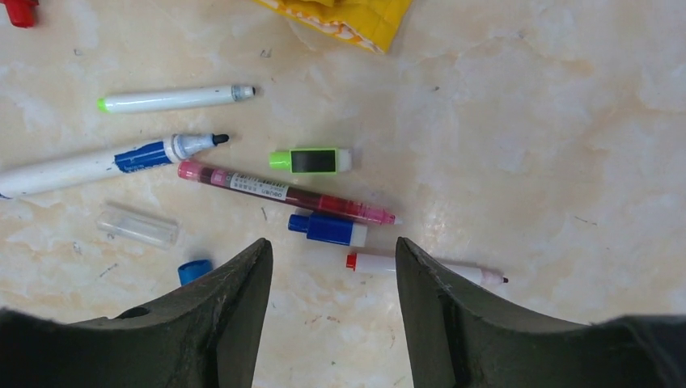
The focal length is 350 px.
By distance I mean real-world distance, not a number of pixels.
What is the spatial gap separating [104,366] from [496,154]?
0.581ft

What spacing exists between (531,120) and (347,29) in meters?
0.101

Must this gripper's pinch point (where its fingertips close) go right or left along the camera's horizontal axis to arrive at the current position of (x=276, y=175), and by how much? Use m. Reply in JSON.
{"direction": "left", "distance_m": 0.032}

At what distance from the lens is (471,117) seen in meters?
0.175

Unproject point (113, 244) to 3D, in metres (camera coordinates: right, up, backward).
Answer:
(-0.133, -0.028, -0.201)

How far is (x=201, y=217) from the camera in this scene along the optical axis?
0.195 meters

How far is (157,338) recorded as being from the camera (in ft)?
0.177

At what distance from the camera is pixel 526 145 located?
176 millimetres

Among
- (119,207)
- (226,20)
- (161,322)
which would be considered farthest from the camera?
(119,207)

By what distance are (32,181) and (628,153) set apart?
317 millimetres

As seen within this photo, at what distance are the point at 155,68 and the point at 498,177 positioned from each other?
187mm

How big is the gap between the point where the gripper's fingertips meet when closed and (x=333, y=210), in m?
0.034

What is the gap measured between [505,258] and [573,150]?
0.065 meters

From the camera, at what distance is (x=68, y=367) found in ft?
0.134

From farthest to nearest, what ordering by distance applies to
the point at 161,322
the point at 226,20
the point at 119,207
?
the point at 119,207 → the point at 226,20 → the point at 161,322

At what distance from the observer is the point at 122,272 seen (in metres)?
0.204

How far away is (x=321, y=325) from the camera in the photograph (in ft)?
0.664

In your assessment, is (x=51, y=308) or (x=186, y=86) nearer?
(x=186, y=86)

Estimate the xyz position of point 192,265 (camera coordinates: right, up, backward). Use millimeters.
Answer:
(-83, -38, -192)

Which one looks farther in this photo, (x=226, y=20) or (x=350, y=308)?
(x=350, y=308)

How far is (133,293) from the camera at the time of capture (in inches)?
8.13

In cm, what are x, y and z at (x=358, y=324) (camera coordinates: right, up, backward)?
(0.9, -7.4, -20.1)

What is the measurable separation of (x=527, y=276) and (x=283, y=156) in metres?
0.146

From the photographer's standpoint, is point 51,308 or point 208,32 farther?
point 51,308

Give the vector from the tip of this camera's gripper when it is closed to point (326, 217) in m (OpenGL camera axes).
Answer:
(-0.005, 0.009, -0.031)

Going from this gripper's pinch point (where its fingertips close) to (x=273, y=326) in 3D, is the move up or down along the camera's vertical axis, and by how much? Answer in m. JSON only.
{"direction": "down", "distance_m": 0.056}

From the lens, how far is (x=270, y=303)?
20.2cm
